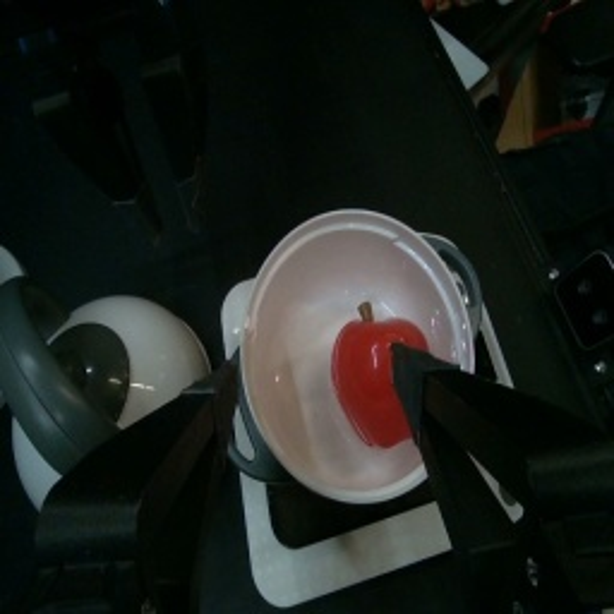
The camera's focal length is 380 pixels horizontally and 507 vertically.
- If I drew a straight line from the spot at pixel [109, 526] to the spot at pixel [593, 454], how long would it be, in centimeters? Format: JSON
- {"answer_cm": 9.3}
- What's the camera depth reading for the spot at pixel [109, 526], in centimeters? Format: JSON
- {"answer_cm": 6.9}
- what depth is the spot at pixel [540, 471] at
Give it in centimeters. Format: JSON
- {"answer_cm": 7.2}
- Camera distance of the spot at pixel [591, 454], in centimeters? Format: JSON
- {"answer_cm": 7.3}
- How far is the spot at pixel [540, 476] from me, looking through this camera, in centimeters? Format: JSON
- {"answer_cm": 7.1}
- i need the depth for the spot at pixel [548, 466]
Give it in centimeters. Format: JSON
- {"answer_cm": 7.2}
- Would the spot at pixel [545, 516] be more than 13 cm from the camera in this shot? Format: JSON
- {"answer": false}
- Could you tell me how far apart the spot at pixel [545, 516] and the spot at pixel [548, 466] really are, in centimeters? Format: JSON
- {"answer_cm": 0.7}
